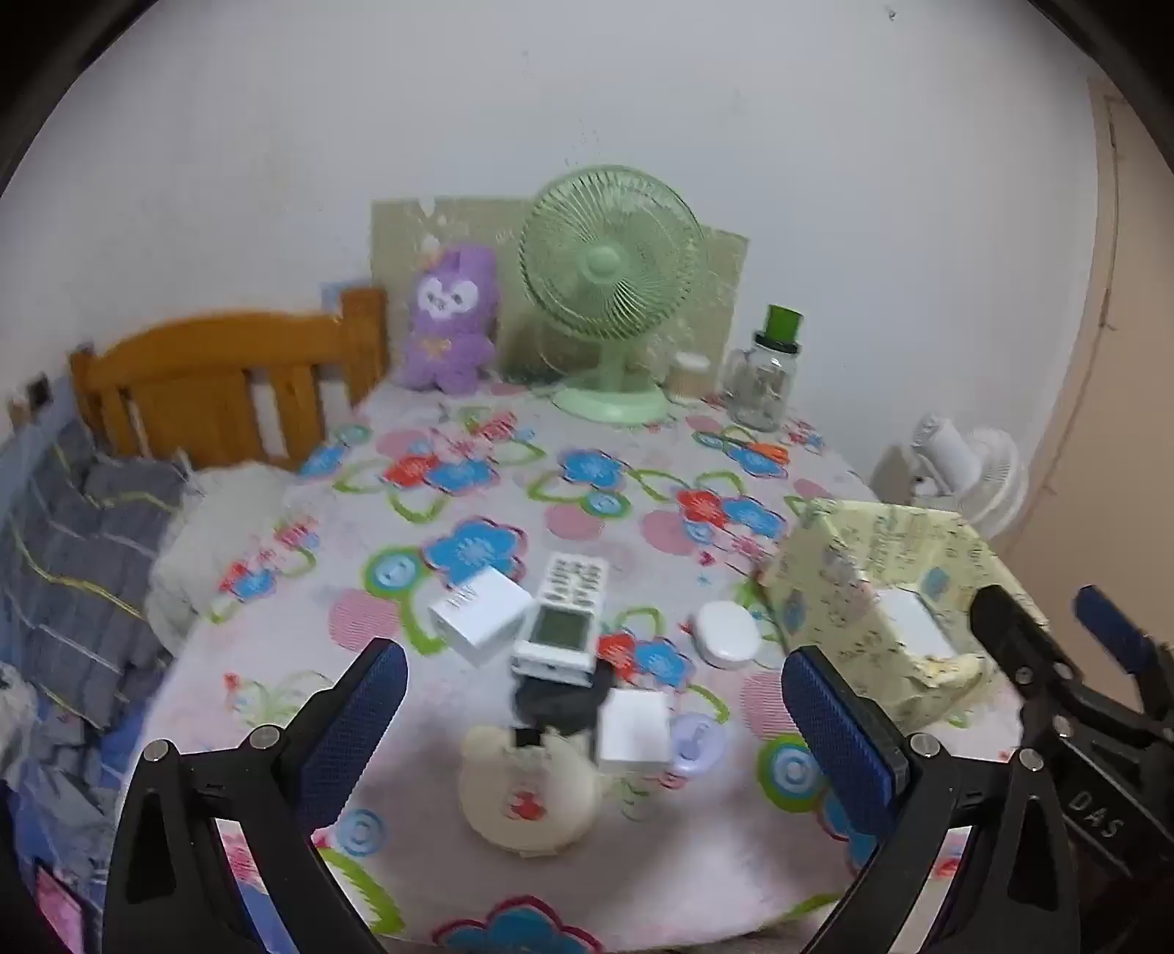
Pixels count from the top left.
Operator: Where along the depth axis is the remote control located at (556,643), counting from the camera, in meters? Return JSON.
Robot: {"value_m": 0.254}
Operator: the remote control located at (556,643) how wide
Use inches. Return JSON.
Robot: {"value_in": 1.7}
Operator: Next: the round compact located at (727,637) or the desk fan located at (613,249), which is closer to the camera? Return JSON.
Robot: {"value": "round compact"}
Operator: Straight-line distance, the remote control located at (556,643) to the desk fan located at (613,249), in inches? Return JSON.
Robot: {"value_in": 15.6}
